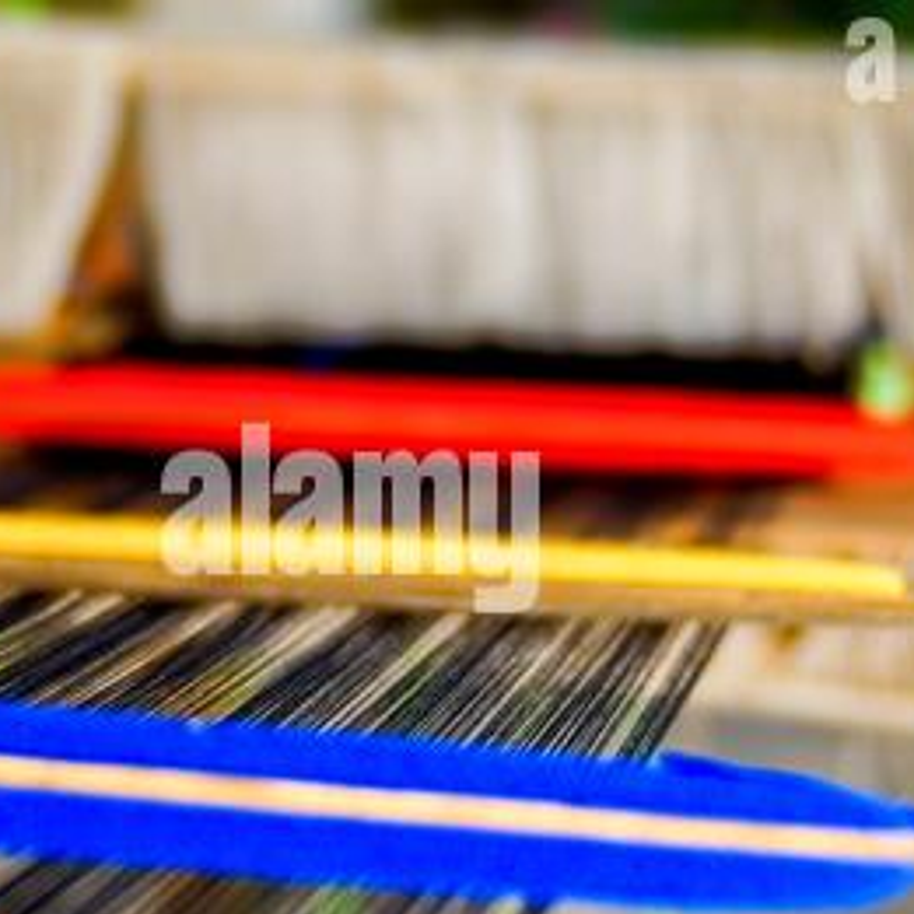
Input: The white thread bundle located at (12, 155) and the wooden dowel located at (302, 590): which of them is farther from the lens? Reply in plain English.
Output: Of the white thread bundle located at (12, 155) and the wooden dowel located at (302, 590), the one with the larger depth is the white thread bundle.
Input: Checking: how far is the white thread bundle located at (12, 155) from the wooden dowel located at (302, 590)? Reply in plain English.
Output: distance from the white thread bundle located at (12, 155) to the wooden dowel located at (302, 590) is roughly 0.55 meters
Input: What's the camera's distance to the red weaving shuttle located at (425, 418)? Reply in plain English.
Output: The camera sees the red weaving shuttle located at (425, 418) at a depth of 1.68 meters.
